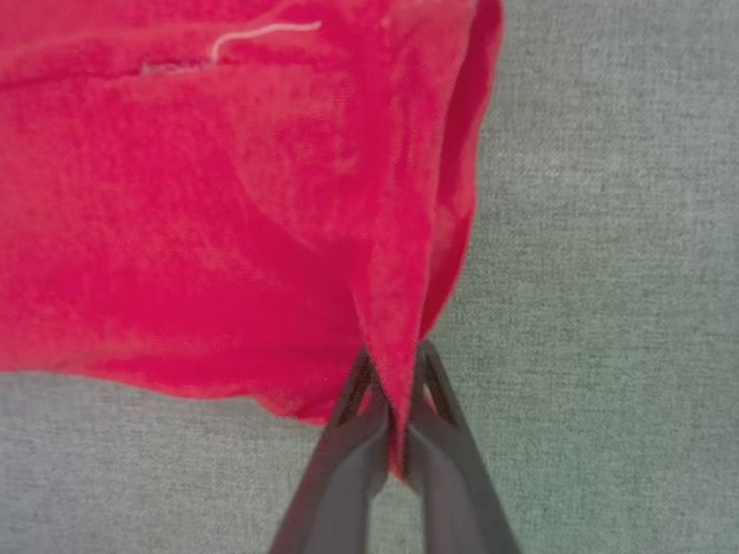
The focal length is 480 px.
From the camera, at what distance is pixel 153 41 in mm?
114

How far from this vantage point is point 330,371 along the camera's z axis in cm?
11.8

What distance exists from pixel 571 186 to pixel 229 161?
0.081 meters

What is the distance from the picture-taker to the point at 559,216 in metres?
0.114

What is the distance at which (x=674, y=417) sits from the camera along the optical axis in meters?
0.116

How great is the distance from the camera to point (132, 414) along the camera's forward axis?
5.29 inches

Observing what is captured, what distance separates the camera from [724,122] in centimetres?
10.7

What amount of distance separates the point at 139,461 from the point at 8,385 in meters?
0.043

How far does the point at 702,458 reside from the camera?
0.382ft

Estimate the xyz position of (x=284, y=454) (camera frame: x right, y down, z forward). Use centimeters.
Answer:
(-2.2, 4.7, 13.1)

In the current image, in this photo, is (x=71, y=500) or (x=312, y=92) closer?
(x=312, y=92)

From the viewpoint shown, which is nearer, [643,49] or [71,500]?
[643,49]

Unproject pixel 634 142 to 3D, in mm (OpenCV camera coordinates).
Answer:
(62, -32, 110)

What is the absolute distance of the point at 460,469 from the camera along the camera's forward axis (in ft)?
0.215

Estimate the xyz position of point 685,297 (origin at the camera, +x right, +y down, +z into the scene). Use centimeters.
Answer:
(7.5, 0.5, 11.1)

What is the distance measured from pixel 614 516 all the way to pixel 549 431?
2.9 centimetres

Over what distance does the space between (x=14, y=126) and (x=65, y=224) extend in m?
0.028

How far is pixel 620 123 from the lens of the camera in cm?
11.0

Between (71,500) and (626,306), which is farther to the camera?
(71,500)

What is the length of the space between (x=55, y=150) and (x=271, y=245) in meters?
0.060
